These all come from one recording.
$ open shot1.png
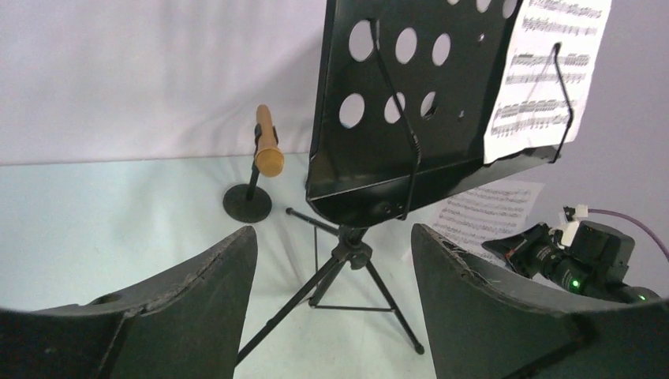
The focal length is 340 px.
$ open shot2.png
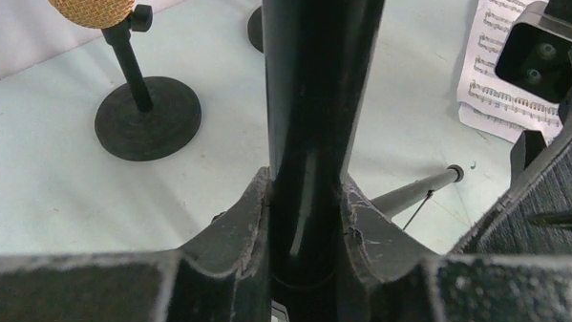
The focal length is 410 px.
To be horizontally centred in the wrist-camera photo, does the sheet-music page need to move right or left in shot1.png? left
